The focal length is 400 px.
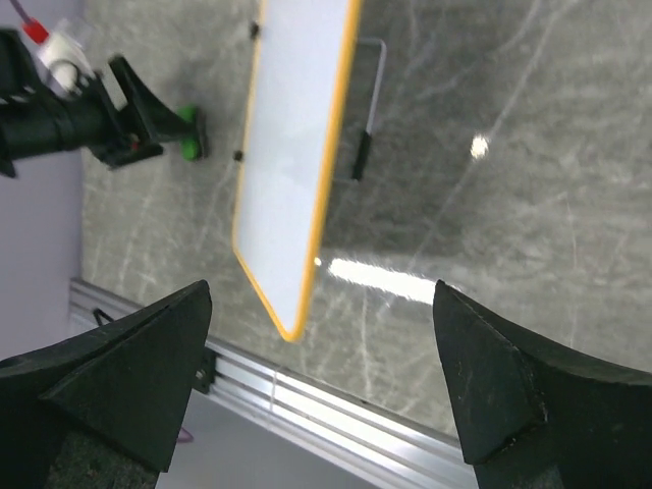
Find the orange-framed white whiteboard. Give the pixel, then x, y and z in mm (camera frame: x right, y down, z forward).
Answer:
(295, 153), at (-28, -66, 299)

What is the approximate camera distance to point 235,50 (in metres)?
0.516

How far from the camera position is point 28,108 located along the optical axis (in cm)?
38.7

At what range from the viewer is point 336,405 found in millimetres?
489

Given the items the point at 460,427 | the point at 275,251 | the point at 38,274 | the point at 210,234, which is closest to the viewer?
the point at 460,427

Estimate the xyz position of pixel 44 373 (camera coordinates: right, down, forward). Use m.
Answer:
(-0.049, 0.022, 0.067)

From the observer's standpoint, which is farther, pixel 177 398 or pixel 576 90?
pixel 576 90

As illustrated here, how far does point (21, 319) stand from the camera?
713 mm

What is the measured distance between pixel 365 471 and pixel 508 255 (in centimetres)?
30.9

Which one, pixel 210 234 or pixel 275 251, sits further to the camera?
pixel 210 234

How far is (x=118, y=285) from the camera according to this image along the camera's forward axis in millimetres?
697

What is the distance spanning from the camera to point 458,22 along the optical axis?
37.9 centimetres

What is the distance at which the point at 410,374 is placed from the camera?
0.438m

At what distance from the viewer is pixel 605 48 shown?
0.326m

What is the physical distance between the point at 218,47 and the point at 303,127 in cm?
32.7

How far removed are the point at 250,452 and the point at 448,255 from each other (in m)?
0.410

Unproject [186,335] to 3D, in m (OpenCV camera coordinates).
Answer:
(-0.046, 0.029, 0.125)

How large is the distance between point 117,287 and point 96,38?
1.390ft
